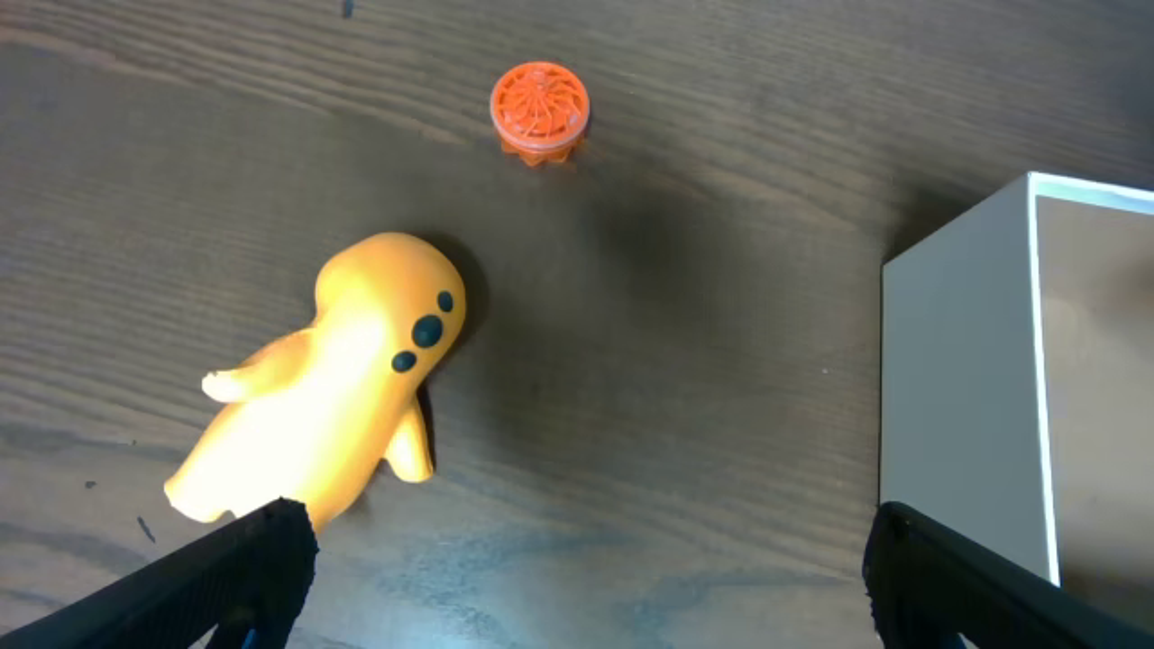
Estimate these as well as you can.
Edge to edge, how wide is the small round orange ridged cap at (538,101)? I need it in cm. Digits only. 5.0
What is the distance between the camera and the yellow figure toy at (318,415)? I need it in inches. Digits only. 8.6
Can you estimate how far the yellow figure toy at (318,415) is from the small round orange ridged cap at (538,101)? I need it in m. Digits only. 0.188
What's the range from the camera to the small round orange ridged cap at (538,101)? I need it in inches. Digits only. 11.9
